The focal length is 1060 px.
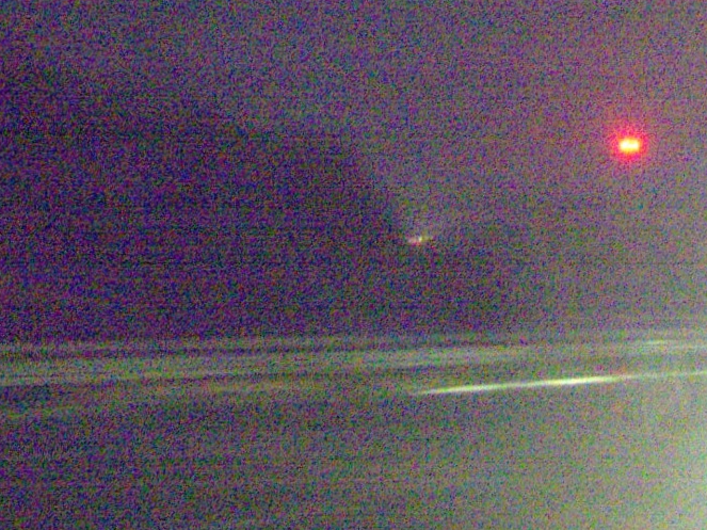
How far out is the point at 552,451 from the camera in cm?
1010

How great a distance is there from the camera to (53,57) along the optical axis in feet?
73.3

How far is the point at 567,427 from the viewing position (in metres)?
12.3

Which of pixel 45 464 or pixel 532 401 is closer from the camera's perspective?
pixel 45 464

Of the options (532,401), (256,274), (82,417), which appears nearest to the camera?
(82,417)

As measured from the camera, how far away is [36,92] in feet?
68.2

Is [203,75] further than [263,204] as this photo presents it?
No

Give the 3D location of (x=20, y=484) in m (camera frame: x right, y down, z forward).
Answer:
(-2.55, 1.66, 8.80)

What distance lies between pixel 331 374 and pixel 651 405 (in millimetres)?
5387

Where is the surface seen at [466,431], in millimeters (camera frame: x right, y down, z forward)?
(1266, 1789, 11712)

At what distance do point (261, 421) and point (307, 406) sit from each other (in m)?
1.66

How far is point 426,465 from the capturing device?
374 inches

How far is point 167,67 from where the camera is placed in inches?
858

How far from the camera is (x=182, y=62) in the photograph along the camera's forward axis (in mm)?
21914

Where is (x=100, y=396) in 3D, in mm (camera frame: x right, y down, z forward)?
(-3222, 1665, 14579)

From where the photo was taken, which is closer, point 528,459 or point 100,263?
point 528,459

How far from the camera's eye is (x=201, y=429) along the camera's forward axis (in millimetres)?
12194

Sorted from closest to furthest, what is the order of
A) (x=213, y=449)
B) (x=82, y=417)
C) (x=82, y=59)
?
(x=213, y=449) → (x=82, y=417) → (x=82, y=59)

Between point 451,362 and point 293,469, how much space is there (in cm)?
976

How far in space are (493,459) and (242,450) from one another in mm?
2476

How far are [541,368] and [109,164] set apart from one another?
33.4ft

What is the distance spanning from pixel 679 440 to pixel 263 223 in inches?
581

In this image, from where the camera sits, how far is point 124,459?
1005 cm
